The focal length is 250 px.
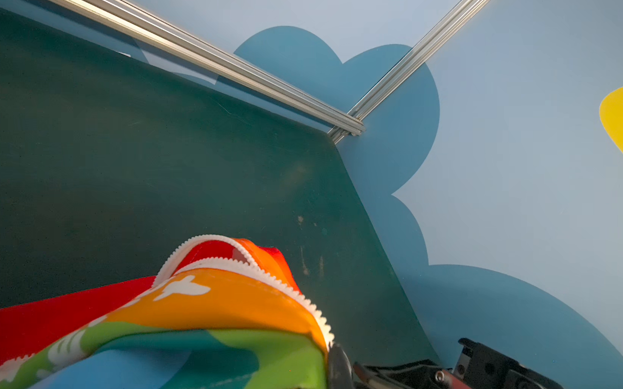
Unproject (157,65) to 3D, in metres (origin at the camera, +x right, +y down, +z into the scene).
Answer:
(-0.256, -0.199, 0.450)

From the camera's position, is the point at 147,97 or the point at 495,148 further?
the point at 495,148

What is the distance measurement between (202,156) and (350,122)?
0.448 m

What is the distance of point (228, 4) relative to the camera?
16.38 inches

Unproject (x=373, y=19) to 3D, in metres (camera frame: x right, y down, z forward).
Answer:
(0.130, -0.334, 0.541)

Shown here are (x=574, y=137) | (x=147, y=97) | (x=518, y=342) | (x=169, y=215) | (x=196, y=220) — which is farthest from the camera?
(x=518, y=342)

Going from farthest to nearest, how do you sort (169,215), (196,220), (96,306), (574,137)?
1. (574,137)
2. (196,220)
3. (169,215)
4. (96,306)

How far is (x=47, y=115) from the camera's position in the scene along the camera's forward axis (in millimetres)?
301

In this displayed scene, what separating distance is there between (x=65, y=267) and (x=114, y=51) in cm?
31.7

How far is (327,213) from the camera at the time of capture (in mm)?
584

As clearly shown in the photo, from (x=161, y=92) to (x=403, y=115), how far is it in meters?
0.576

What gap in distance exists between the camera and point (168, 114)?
41.6 cm

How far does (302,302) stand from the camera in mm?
94

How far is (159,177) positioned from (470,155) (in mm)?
644

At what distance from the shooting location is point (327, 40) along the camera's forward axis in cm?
54.0

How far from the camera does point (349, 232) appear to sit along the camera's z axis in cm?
61.0

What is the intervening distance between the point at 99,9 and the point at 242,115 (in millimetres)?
252

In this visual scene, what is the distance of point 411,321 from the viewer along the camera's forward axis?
0.610m

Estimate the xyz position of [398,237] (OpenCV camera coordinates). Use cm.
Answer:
(25.3, 12.0, 72.0)

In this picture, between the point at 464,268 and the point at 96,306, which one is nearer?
the point at 96,306

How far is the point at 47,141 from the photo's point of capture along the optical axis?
0.288m

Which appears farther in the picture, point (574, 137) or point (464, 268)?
point (464, 268)

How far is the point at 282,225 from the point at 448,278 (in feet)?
1.539
